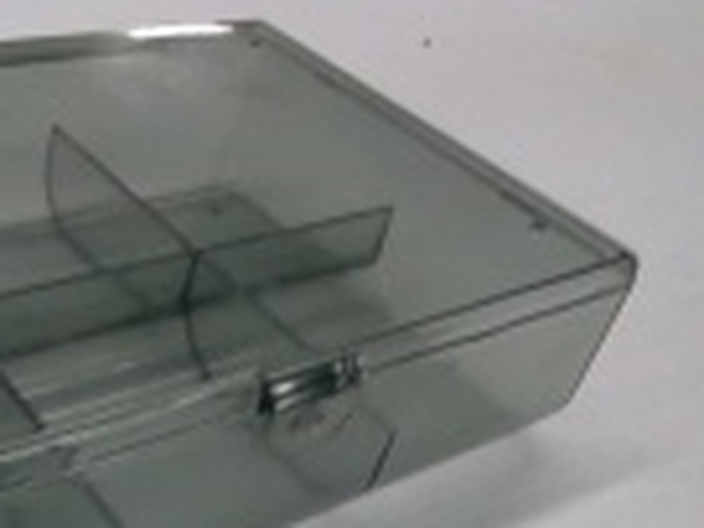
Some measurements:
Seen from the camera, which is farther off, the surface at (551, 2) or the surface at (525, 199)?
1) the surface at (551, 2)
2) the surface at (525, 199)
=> 1
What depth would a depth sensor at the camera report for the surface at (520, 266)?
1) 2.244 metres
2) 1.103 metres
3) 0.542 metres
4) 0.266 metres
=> 4
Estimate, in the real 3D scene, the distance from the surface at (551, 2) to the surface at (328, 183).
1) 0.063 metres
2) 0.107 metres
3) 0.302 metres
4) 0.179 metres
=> 3
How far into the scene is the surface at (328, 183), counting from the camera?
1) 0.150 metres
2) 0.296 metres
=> 2
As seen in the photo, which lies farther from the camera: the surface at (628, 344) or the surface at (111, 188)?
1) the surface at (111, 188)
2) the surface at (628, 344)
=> 2
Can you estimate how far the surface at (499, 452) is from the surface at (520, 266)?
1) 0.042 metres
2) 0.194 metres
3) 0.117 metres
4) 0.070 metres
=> 1
